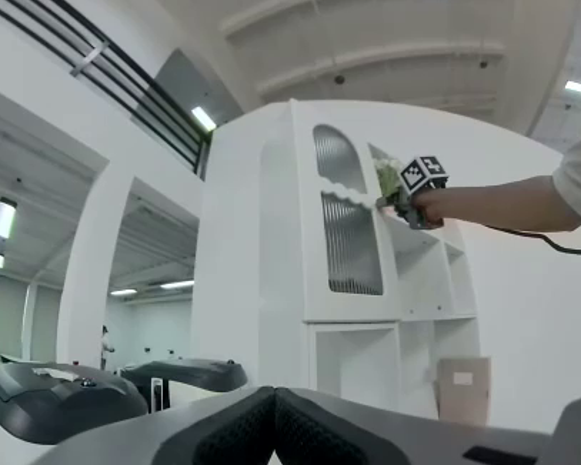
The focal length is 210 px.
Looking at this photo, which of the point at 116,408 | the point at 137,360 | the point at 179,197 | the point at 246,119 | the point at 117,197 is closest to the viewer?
the point at 116,408

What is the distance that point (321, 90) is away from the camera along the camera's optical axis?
436.8 cm

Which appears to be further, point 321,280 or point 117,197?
point 117,197

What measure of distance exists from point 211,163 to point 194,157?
276mm

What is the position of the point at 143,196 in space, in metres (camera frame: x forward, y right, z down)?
(1.645, -1.238, -0.361)

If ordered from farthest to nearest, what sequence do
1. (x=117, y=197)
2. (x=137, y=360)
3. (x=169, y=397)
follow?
1. (x=137, y=360)
2. (x=117, y=197)
3. (x=169, y=397)

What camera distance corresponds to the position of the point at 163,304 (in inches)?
212.40

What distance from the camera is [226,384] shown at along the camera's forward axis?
0.88 m

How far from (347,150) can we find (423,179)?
11.51 inches

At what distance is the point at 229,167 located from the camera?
7.263 ft

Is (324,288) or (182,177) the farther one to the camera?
(182,177)

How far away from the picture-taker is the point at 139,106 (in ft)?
5.85

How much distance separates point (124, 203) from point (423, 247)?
1803 millimetres

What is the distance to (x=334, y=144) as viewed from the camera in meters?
0.65

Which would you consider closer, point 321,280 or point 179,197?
point 321,280

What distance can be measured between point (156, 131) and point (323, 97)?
144.34 inches

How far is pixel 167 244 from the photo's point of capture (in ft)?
9.21

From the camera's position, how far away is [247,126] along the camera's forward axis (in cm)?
243.7

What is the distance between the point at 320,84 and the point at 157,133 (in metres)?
3.71

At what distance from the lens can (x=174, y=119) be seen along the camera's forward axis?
7.288 ft

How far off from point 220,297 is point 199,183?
1.27 meters

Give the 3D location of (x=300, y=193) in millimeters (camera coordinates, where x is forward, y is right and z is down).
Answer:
(487, 22, -87)

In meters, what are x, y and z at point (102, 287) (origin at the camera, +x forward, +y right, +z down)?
(1.010, -1.145, 0.281)
